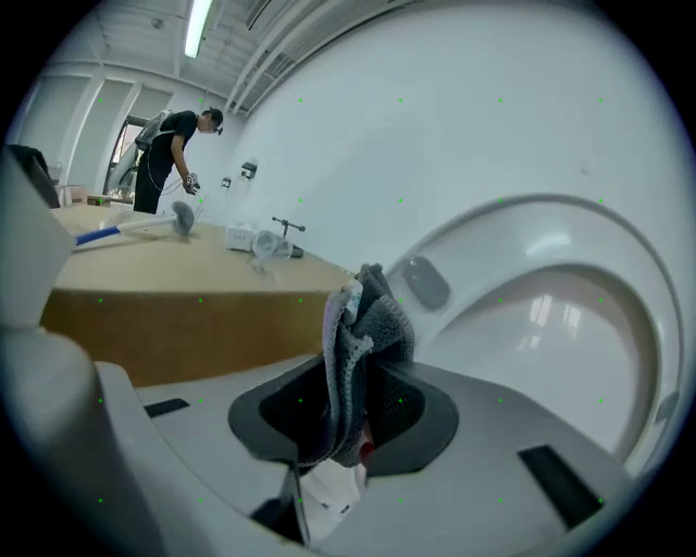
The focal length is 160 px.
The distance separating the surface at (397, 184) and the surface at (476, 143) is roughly 22 cm.
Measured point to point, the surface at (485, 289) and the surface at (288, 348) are 26 cm apart.
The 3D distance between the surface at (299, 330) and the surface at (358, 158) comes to 50 cm.
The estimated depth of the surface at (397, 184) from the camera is 37 cm.
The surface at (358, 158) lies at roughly 45 cm from the camera.
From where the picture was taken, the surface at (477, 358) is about 9 cm away.
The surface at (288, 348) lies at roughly 24 cm from the camera.
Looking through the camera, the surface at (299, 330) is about 24 cm away.
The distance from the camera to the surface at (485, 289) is 9 cm.
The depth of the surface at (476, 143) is 25 cm.
